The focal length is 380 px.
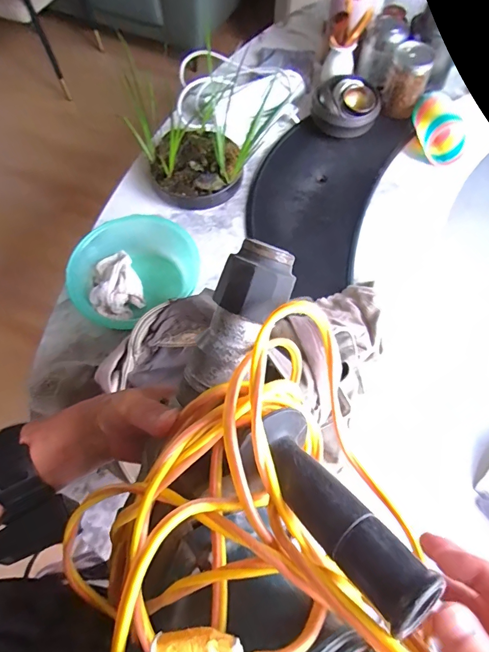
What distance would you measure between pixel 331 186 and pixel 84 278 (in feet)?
1.74

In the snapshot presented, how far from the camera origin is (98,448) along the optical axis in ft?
1.13

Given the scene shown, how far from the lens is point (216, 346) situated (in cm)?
28.3

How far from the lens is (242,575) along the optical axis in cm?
21.5

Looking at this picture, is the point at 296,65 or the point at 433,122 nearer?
the point at 433,122

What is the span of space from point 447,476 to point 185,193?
1.10 meters

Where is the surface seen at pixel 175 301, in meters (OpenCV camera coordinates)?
(-0.092, -0.033, 0.511)

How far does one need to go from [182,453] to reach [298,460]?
0.07 m

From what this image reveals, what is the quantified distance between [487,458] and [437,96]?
1056mm

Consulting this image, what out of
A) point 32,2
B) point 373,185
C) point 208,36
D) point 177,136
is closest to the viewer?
point 177,136

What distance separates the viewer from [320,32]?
3.513 ft

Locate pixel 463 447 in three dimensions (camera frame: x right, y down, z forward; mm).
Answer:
(684, 380, 1198)

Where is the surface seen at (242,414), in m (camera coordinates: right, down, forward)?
(-0.001, 0.056, 0.243)

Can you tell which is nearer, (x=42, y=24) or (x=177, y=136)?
(x=177, y=136)

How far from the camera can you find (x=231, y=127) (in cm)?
85.0

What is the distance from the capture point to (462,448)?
119.4 centimetres

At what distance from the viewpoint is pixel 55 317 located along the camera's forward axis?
689 mm

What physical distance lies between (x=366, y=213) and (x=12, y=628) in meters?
0.79

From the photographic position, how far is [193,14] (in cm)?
201.6

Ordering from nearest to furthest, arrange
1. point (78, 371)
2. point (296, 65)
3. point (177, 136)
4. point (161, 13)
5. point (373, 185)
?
point (78, 371)
point (177, 136)
point (373, 185)
point (296, 65)
point (161, 13)

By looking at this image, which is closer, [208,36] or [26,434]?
[26,434]

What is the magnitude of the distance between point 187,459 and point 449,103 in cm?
96.2

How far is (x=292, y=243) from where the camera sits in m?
0.73
